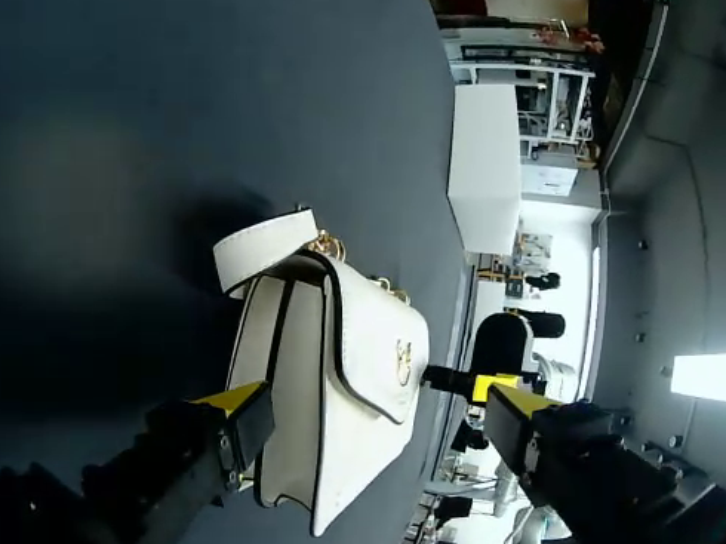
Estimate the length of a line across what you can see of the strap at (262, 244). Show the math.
Real span: about 1.8 cm
Opposite edges: (250, 226), (276, 265)
Apparent span = sqrt((276 - 250)^2 + (265 - 226)^2) = 47 px
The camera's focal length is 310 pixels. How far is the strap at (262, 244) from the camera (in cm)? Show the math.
Depth = focal length * real span / apparent span = 310 * 1.8 / 47 = 11.9 cm
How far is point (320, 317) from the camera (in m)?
0.132
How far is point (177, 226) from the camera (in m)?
0.109
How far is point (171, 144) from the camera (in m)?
0.098
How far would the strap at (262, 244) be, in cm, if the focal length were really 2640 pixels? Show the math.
Depth = focal length * real span / apparent span = 2640 * 1.8 / 47 = 101.1 cm
